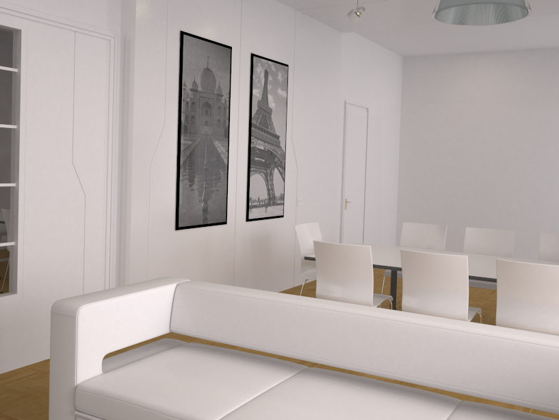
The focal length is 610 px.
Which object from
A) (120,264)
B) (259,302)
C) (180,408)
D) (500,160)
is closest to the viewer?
(180,408)

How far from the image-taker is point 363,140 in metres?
9.44

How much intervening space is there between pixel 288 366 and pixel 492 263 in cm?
276

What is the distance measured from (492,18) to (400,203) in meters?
8.07

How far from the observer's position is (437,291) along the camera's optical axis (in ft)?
13.9

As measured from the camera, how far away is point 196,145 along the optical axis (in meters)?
5.64

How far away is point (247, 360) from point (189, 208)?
109 inches

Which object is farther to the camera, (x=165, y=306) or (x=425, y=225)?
(x=425, y=225)

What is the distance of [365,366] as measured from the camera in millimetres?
2679

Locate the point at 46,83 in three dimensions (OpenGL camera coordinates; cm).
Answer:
(-169, 91, -440)

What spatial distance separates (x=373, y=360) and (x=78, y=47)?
3.34 metres

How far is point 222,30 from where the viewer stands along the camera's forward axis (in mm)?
5878

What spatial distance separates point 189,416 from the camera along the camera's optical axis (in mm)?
2408

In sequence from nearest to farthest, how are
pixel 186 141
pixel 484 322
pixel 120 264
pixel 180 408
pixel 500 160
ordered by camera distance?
pixel 180 408, pixel 120 264, pixel 186 141, pixel 484 322, pixel 500 160

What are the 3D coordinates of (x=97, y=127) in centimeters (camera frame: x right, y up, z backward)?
(-145, 66, -484)

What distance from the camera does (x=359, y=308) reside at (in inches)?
109

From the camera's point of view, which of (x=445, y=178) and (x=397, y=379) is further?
(x=445, y=178)

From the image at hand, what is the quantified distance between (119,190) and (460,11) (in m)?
3.13

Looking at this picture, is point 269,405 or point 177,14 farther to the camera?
point 177,14

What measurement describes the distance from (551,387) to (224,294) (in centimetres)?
155

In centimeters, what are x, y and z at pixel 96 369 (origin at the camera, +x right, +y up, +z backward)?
(-84, -73, -283)

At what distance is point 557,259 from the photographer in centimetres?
562

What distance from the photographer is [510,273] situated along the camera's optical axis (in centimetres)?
396
